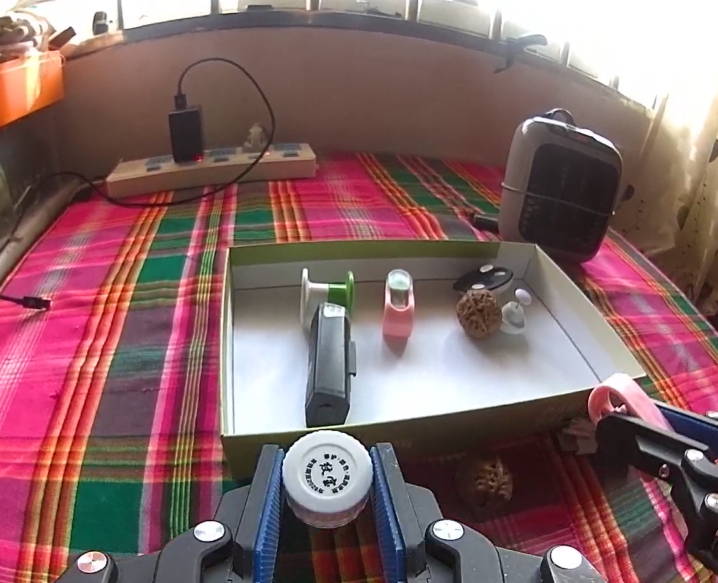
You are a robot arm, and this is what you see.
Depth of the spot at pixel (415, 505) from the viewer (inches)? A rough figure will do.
3 in
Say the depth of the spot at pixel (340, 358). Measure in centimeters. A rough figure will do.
19 cm
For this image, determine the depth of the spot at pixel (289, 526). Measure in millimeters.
141 mm
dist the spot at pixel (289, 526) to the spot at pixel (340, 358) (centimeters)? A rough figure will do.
8 cm
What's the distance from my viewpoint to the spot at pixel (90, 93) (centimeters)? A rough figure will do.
41 cm
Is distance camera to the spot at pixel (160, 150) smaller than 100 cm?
yes
